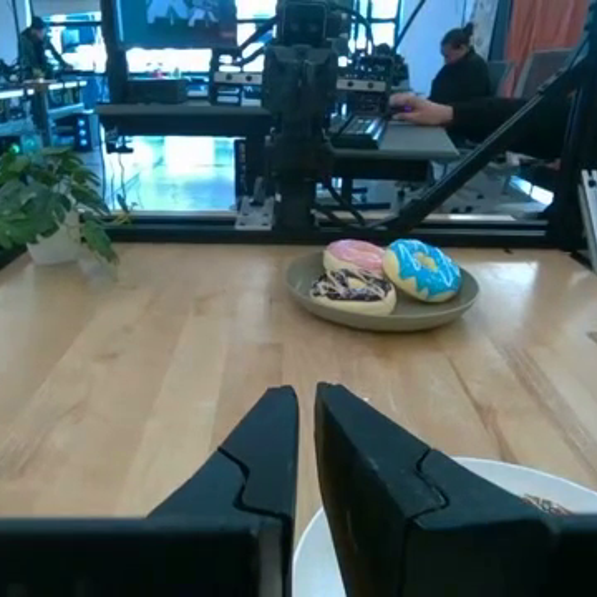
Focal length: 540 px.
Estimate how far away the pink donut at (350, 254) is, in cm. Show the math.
Real span ≈ 6.5 cm
Edges: (324, 254), (381, 259)
Span in pixels = √((381 - 324)² + (259 - 254)²) = 57 px
Depth = focal length · real span / span in pixels = 540 · 6.5 / 57 = 61.6 cm
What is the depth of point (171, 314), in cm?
56.7
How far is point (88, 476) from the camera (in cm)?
34.6
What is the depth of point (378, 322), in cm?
51.3
